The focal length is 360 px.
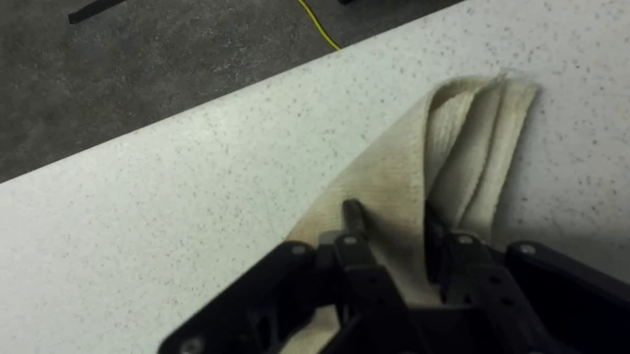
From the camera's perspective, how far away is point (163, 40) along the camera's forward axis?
1.35 m

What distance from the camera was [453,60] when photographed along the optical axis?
0.530 ft

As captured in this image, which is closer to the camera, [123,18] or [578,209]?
[578,209]

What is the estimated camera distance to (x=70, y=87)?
160.5cm

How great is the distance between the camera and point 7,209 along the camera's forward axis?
12.14 inches

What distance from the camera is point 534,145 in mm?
154

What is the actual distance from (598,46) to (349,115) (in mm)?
104

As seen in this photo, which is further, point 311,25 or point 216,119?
point 311,25

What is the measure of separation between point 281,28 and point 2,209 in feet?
3.27

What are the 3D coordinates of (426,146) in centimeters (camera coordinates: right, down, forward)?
(4.7, -1.3, 15.2)

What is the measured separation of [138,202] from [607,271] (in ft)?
0.86

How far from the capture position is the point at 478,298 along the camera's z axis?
0.09 meters

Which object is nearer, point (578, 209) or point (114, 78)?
point (578, 209)

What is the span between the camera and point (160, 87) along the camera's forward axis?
4.551ft

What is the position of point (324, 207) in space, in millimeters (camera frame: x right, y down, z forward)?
(4, 14, 171)

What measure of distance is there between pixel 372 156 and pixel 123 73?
1.58m

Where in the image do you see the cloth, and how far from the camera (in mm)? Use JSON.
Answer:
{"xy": [389, 162], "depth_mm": 152}

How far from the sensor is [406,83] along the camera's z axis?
6.70 inches
